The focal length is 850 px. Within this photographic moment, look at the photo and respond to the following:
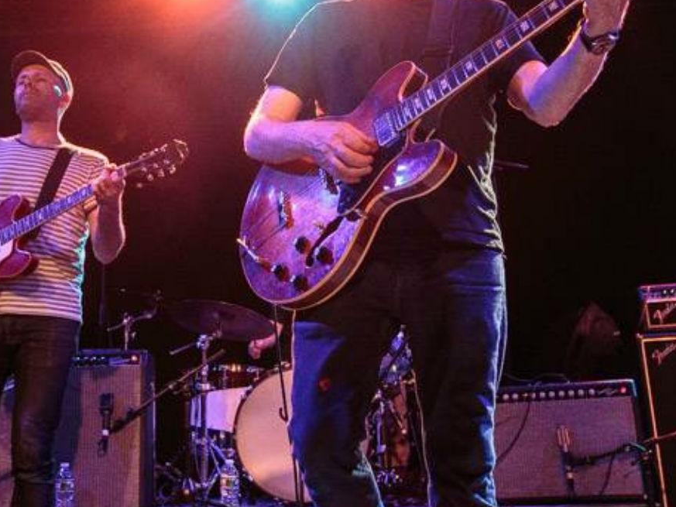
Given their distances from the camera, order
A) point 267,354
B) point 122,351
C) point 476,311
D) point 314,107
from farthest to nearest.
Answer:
point 267,354 > point 122,351 > point 314,107 > point 476,311

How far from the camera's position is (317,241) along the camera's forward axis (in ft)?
8.62

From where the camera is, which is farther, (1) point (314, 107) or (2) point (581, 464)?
(2) point (581, 464)

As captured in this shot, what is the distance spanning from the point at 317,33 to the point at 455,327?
3.60 ft

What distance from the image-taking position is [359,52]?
2799mm

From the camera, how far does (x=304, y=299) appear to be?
2554 millimetres

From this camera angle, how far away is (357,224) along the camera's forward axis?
8.22 feet

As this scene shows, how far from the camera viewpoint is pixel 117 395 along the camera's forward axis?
529cm

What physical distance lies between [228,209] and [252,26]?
6.07 ft

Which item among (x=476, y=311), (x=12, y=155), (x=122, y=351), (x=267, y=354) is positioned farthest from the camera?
(x=267, y=354)

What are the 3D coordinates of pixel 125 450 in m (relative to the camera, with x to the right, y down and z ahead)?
(-1.33, 1.23, 5.21)

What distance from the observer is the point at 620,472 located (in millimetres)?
5583

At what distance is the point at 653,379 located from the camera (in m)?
5.93

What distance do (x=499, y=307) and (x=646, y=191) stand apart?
639 centimetres

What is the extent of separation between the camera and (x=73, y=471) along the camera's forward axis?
16.8 ft

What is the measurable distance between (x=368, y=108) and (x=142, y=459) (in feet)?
11.1

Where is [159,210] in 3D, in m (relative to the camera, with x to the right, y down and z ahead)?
(-1.81, -0.43, 8.44)

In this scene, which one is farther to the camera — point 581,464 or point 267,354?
point 267,354

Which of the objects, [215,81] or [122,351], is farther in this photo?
[215,81]

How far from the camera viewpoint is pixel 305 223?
2.72m

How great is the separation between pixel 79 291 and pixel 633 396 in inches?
140

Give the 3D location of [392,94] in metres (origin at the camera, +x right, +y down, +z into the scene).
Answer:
(0.15, -0.48, 2.60)

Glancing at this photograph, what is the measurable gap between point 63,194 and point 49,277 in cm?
49
